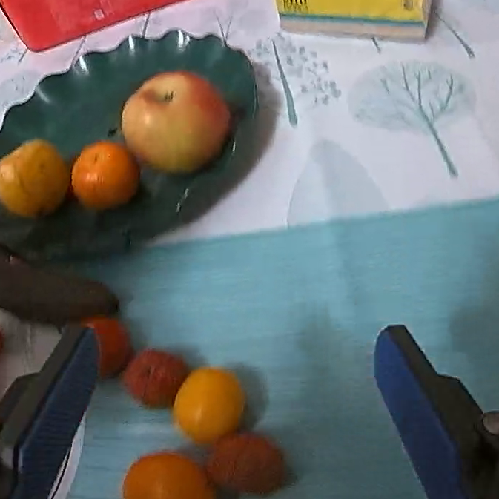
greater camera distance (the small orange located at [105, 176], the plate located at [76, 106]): the plate
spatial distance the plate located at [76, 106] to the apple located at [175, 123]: 7 inches
